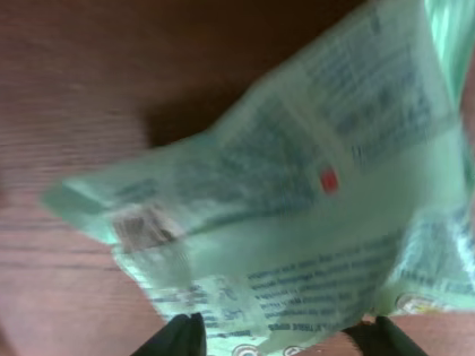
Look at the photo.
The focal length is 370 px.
| the pale green packet near (283, 225) ahead of fingertips along the approach axis | 11 mm. |
| finger alignment to the pale green packet near (283, 225) | 2 mm right, 27 mm up. |
